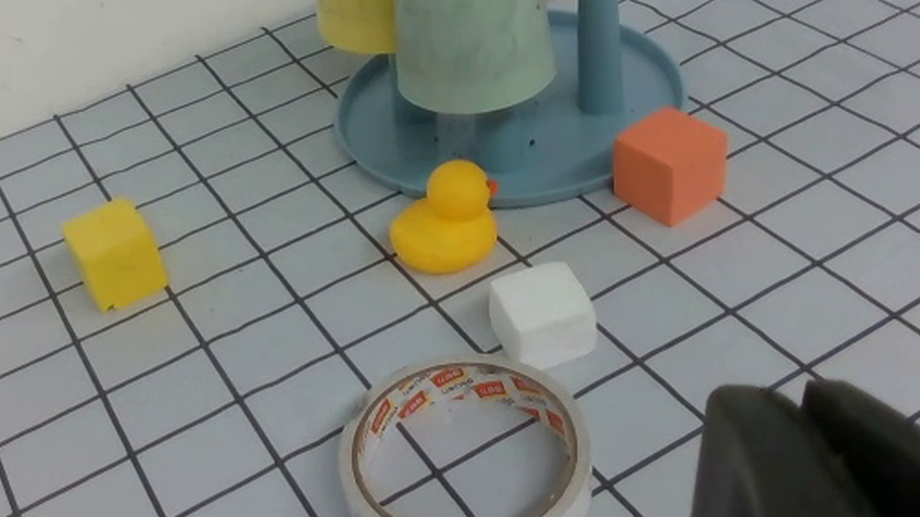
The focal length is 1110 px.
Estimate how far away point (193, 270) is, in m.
0.542
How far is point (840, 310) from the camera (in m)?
0.459
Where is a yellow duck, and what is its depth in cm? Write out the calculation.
Pixel: (444, 233)
Endpoints: (414, 269), (488, 180)
Size in pixels = √((488 - 414)² + (269 - 180)²) = 116 px
Actual size ≈ 5.2 cm
Depth = focal length · actual size / size in pixels = 1110 · 5.2 / 116 = 49.8 cm
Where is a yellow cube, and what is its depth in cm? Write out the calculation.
Pixel: (110, 239)
Endpoints: (96, 210), (137, 300)
Size in pixels = √((137 - 96)² + (300 - 210)²) = 99 px
Actual size ≈ 4.7 cm
Depth = focal length · actual size / size in pixels = 1110 · 4.7 / 99 = 52.7 cm
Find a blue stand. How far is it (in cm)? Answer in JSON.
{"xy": [547, 147], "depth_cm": 57.6}
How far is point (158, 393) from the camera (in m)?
0.479
